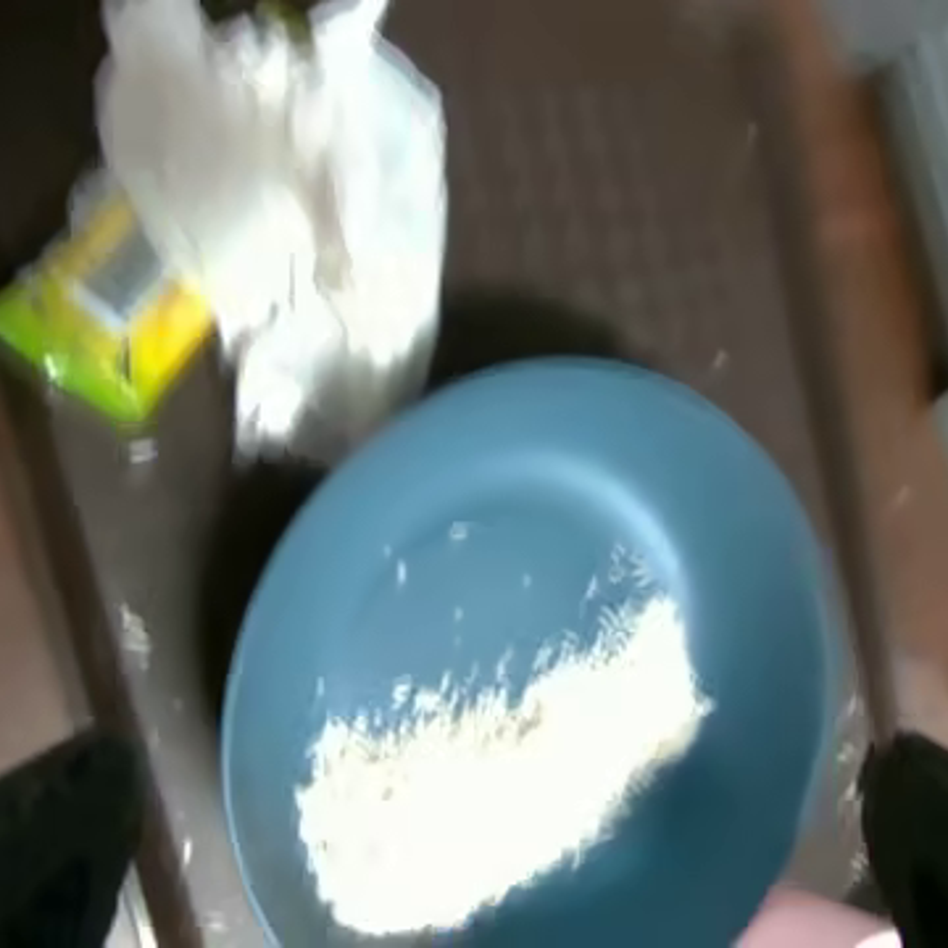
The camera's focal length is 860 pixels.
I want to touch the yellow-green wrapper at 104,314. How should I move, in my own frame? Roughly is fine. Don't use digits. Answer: Ten centimetres to the left, then one centimetre up, then fourteen centimetres forward
